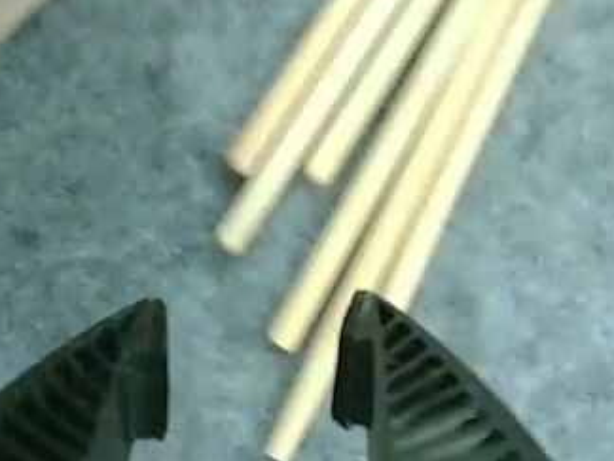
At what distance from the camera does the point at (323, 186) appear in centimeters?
17.2 cm
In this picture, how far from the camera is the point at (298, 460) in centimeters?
16.4 cm
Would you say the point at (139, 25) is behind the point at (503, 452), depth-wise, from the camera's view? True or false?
true
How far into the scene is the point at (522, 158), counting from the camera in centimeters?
17.8 cm
